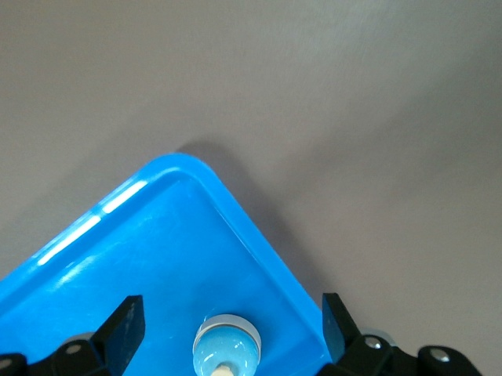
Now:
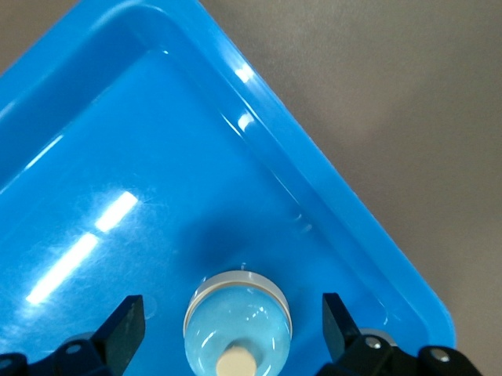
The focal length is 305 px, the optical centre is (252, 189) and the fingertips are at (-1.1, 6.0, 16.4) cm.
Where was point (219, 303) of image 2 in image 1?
[215, 336]
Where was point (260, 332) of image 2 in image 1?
[238, 357]
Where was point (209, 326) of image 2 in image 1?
[208, 350]
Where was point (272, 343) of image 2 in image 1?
[245, 364]
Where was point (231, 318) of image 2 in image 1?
[222, 347]
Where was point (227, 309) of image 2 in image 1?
[220, 341]
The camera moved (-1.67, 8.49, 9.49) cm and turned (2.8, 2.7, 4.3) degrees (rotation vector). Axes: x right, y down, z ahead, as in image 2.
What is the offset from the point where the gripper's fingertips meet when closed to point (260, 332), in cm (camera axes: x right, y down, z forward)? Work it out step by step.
Match in image 1: (238, 357)
Lens distortion: small
Corrected for the turn = (238, 357) rotated by (-2.8, -2.7, -4.3) degrees = (237, 379)
Shift in y = 379 - 332 = 47 px
Pixels from centre = 379 - 189 = 190 px
Depth = (focal length * move down - pixels from centre * move ahead) / shift = (305 * 8.49 - 190 * 9.49) / 47 = (2589.45 - 1803.1) / 47 = 786.35 / 47 = 16.7 cm
Right of the camera = (x - centre x) * depth / focal length = (260 - 252) * 16.7 / 305 = 0.4 cm
Down from the camera = (y - centre y) * depth / focal length = (332 - 189) * 16.7 / 305 = 7.8 cm
Offset = (right, down, depth) - fingertips = (0.4, 7.8, 16.7) - (-1.1, 6.0, 16.4) = (1.5, 1.8, 0.3) cm
Between the fingers? no
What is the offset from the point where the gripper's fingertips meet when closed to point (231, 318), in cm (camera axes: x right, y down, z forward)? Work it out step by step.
Match in image 1: (222, 347)
Lens distortion: small
Corrected for the turn = (222, 347) rotated by (-2.8, -2.7, -4.3) degrees = (219, 370)
Shift in y = 370 - 318 = 52 px
Pixels from centre = 370 - 189 = 181 px
Depth = (focal length * move down - pixels from centre * move ahead) / shift = (305 * 8.49 - 181 * 9.49) / 52 = (2589.45 - 1717.69) / 52 = 871.76 / 52 = 16.8 cm
Right of the camera = (x - centre x) * depth / focal length = (231 - 252) * 16.8 / 305 = -1.2 cm
Down from the camera = (y - centre y) * depth / focal length = (318 - 189) * 16.8 / 305 = 7.1 cm
Offset = (right, down, depth) - fingertips = (-1.2, 7.1, 16.8) - (-1.1, 6.0, 16.4) = (-0.1, 1.1, 0.4) cm
Between the fingers? maybe
